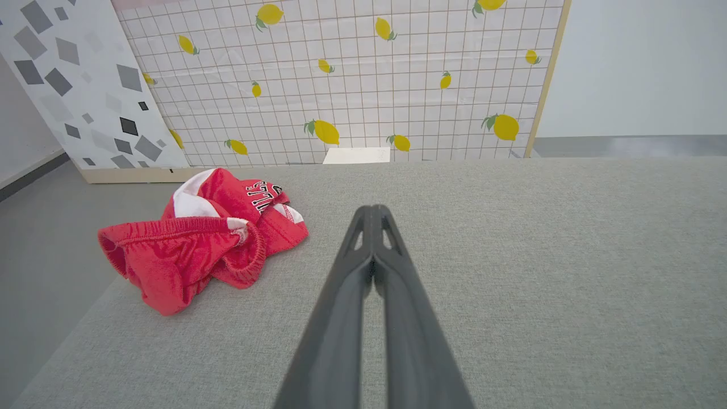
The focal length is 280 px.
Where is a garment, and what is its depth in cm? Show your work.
Position in the image: (228, 223)
Opposite edges: (177, 189), (231, 285)
Apparent span = √((231 - 177)² + (285 - 189)²) = 110 px
Actual span ≈ 11.1 cm
Distance from the camera = focal length × actual span / apparent span = 280 × 11.1 / 110 = 28.3 cm
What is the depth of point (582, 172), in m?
0.386
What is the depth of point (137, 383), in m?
0.210
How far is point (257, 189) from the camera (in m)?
0.323
